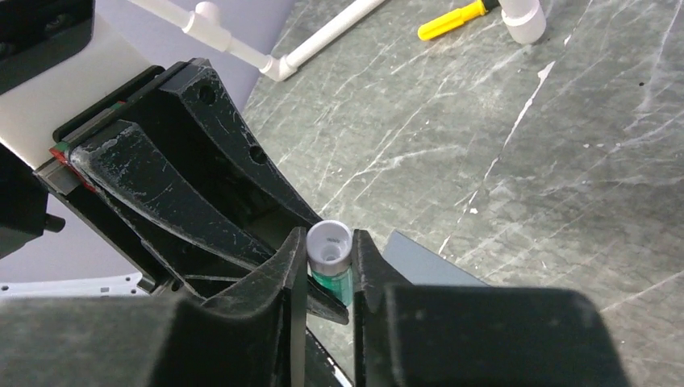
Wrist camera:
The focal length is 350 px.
From the lens, the spot at pixel <358, 143> is about 504 mm away.
Seen from the camera, the spot at pixel <339, 307> lies at a depth of 158 mm.
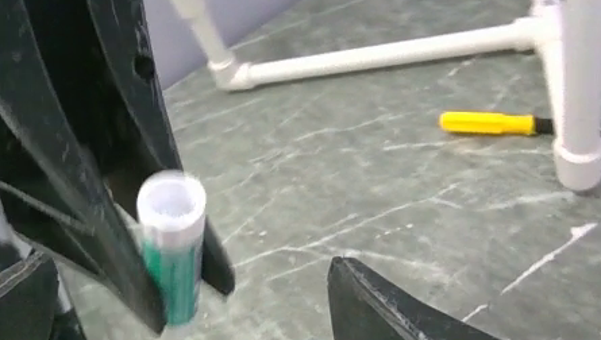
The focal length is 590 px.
From the lens, the spot at pixel <496, 73> is about 658 mm away.
Seen from the camera, the spot at pixel <420, 95> lies at a depth of 670 mm.
